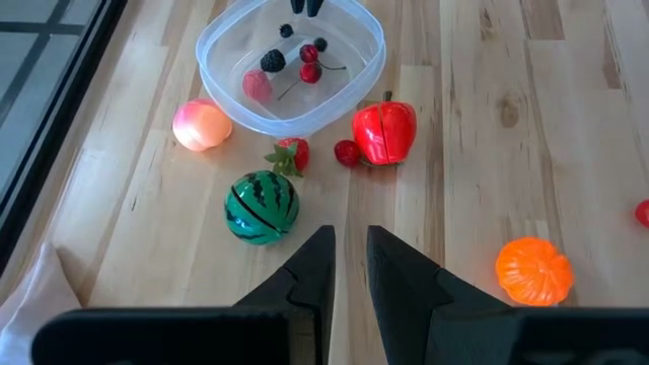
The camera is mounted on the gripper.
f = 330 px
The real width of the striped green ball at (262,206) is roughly 58 mm.
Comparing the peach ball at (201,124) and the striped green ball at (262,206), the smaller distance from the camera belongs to the striped green ball.
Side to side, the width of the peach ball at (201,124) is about 49 mm.
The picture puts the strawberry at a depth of 300 mm.
